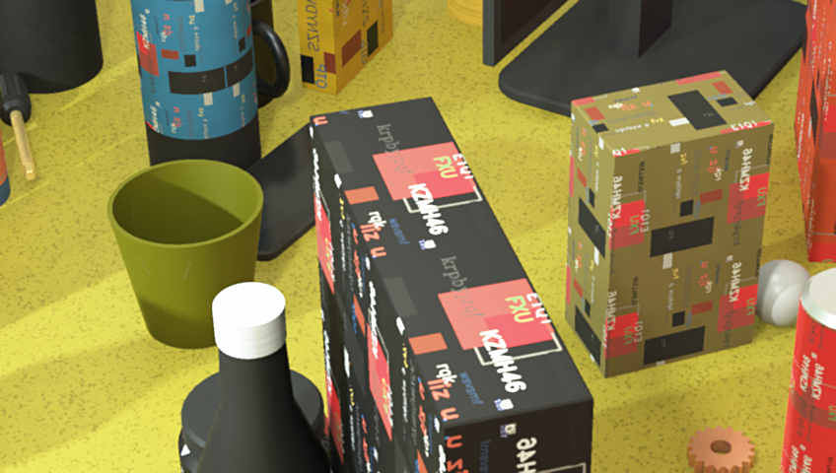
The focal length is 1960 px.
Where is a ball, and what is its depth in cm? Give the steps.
Position in the image: (780, 292)
Edges: (779, 325), (786, 260)
Size in the image = √((786 - 779)² + (325 - 260)²) = 65 px
Actual size ≈ 3.8 cm
Distance from the camera = focal length · actual size / size in the image = 1960 · 3.8 / 65 = 114.6 cm
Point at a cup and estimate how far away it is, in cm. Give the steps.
Position in the image: (186, 218)
Edges: (185, 160), (185, 348)
Size in the image = 348 - 160 = 188 px
Actual size ≈ 11.3 cm
Distance from the camera = focal length · actual size / size in the image = 1960 · 11.3 / 188 = 117.8 cm
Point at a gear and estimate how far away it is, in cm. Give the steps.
Position in the image: (722, 443)
Edges: (687, 449), (753, 449)
Size in the image = 753 - 687 = 66 px
Actual size ≈ 3.6 cm
Distance from the camera = focal length · actual size / size in the image = 1960 · 3.6 / 66 = 106.9 cm
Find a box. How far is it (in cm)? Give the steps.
Position in the image: (665, 221)
Edges: (664, 363), (673, 81)
Size in the image = √((673 - 664)² + (363 - 81)²) = 282 px
Actual size ≈ 16.7 cm
Distance from the camera = focal length · actual size / size in the image = 1960 · 16.7 / 282 = 116.1 cm
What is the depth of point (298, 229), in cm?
124.9
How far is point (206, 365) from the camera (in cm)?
115.1
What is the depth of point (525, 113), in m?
1.371
